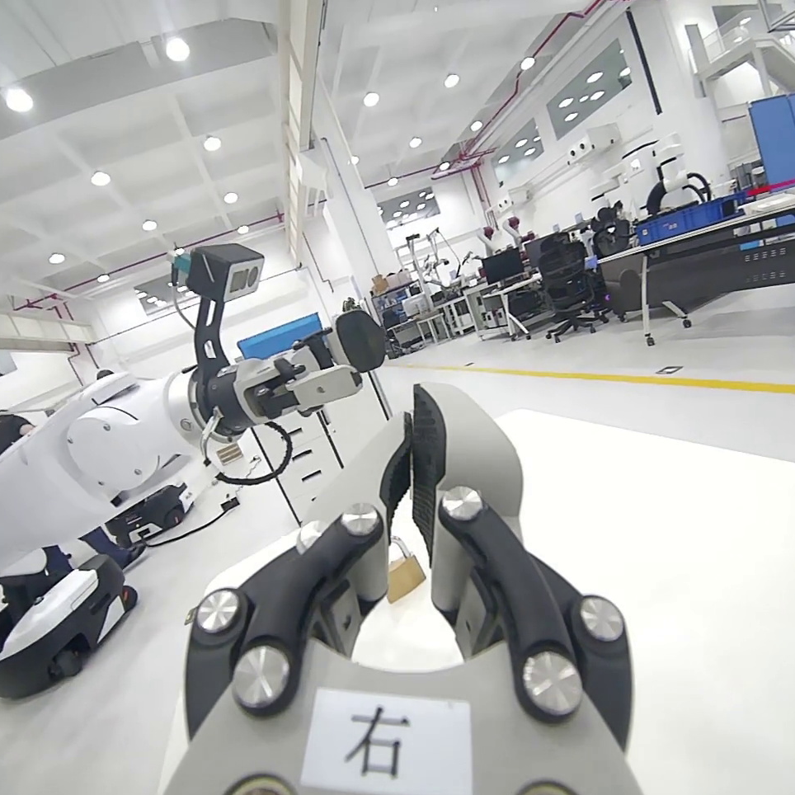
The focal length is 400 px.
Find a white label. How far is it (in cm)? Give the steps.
Pixel: (370, 743)
Edges: (309, 737), (470, 753)
Size in the image = sqrt((470 - 309)^2 + (753 - 737)^2) = 162 px
Physical size ≈ 2.2 cm
Depth = focal length * physical size / size in the image = 400 * 2.2 / 162 = 5.4 cm
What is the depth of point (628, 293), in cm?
384.0
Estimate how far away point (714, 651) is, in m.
0.227
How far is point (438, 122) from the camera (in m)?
5.670
